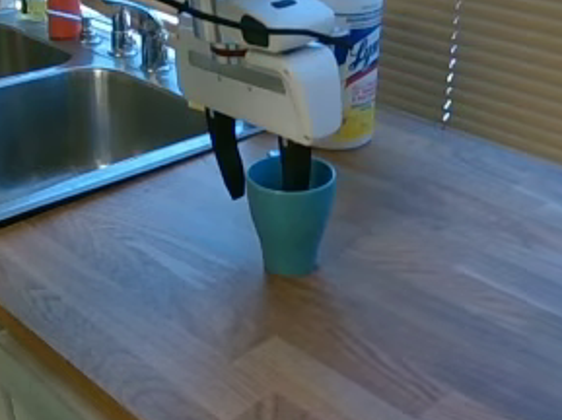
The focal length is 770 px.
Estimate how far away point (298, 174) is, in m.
0.681
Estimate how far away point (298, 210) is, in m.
0.708
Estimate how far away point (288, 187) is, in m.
0.686
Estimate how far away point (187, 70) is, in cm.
72.9
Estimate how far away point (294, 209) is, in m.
0.703
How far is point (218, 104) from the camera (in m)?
0.709
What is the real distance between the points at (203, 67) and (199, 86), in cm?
2.3
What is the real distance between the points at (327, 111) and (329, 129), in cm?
1.5
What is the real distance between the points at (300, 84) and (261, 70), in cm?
5.9
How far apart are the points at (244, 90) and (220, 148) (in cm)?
9.6
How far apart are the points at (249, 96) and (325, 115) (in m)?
0.083
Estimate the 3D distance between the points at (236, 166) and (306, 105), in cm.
16.9
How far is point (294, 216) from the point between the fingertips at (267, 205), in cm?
4.9
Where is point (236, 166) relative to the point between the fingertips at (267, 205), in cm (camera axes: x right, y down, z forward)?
-3.1, -3.9, 1.1
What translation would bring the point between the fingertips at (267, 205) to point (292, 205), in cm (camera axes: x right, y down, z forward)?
2.4, 0.3, -5.0
